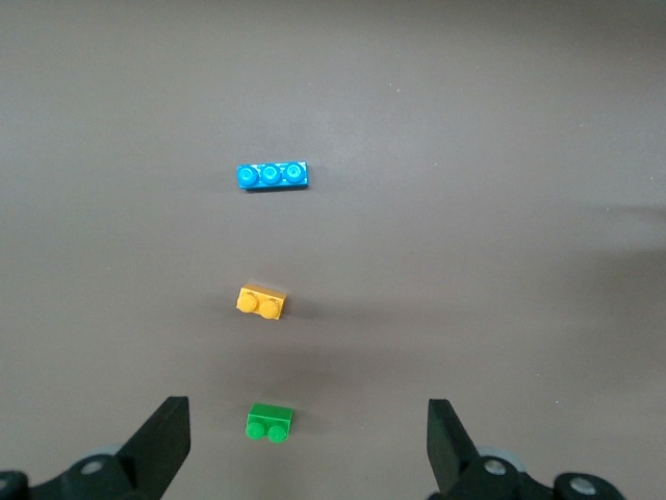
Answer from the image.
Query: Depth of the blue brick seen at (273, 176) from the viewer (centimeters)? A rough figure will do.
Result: 54 centimeters
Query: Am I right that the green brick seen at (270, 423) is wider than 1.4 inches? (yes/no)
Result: yes
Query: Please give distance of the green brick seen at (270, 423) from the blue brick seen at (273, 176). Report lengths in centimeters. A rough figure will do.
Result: 35 centimeters
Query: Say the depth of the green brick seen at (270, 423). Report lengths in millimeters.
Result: 584 millimeters
